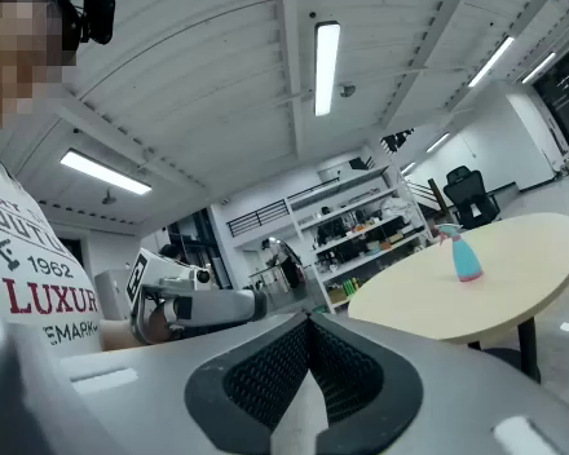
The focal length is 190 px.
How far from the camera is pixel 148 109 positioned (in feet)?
5.223

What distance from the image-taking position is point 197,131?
2194 mm

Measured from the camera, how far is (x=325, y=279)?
280.1cm

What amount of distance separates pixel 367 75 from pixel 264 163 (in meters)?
2.294

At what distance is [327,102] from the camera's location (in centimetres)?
199.4

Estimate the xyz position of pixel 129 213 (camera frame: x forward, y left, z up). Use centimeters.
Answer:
(328.1, 295.2, 21.6)

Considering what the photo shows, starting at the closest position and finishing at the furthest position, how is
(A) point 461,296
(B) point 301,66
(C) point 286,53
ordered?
(A) point 461,296
(C) point 286,53
(B) point 301,66

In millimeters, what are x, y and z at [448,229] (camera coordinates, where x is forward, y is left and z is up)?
(515, -536, -14)

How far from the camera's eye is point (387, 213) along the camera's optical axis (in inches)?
114.93

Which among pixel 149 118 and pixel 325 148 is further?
pixel 325 148

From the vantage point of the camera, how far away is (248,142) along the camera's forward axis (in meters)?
2.825

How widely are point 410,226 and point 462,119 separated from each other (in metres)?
4.578

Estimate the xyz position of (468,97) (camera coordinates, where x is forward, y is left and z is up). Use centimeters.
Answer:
(298.0, -451.2, 322.3)

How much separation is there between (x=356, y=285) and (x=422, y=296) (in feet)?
8.017

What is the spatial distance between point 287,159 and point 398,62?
2.462 meters

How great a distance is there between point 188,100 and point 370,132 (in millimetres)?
3329

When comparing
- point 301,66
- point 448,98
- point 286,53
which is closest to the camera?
point 286,53

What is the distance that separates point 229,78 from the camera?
1.650 meters

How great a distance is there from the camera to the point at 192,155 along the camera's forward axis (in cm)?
259.9

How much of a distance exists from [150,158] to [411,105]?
15.229ft

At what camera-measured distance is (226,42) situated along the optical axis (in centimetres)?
126.3

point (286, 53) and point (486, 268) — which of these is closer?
point (486, 268)

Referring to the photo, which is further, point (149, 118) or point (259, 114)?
point (259, 114)
